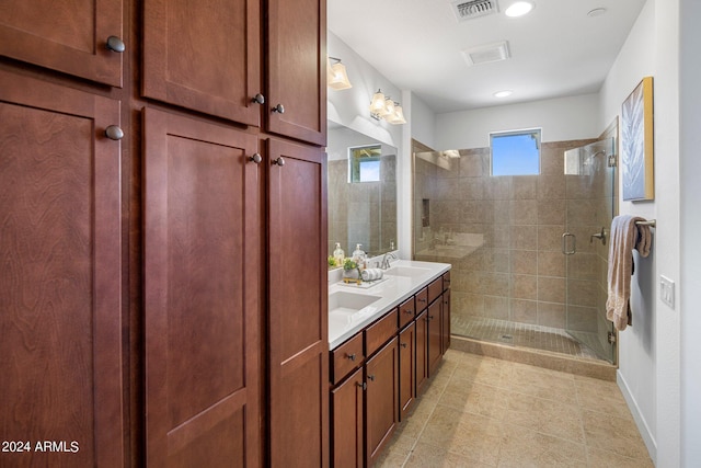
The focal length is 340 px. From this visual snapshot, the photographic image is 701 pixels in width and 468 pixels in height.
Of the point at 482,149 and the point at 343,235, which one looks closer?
the point at 343,235

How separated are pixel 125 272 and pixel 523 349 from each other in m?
3.40

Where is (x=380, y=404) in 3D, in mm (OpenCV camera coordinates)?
(159, 903, 1815)

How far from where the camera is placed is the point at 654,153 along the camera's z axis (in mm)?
1854

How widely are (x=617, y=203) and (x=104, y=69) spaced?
331cm

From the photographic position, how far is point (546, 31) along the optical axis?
238 centimetres

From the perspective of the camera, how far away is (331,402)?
142 cm

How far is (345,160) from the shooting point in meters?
2.57

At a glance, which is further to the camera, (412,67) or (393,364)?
(412,67)

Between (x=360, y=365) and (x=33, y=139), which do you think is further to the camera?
(x=360, y=365)

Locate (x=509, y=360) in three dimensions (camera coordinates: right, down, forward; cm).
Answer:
(150, 118, 323)

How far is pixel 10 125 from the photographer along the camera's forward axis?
571 millimetres

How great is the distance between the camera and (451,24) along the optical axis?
7.53 ft

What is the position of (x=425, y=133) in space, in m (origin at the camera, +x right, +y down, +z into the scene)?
(0.88, -1.18, 4.02)

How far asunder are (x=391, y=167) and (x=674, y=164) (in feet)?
7.15

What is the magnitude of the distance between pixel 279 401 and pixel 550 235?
11.7 ft

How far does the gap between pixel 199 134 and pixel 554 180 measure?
3.81m

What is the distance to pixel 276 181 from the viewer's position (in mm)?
1106

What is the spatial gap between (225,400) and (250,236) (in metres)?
0.46

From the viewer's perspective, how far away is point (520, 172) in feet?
12.6

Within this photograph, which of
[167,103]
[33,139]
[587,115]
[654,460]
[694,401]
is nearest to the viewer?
[33,139]

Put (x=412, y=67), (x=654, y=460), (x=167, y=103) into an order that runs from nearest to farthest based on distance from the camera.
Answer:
1. (x=167, y=103)
2. (x=654, y=460)
3. (x=412, y=67)

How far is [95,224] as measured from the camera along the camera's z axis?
26.8 inches
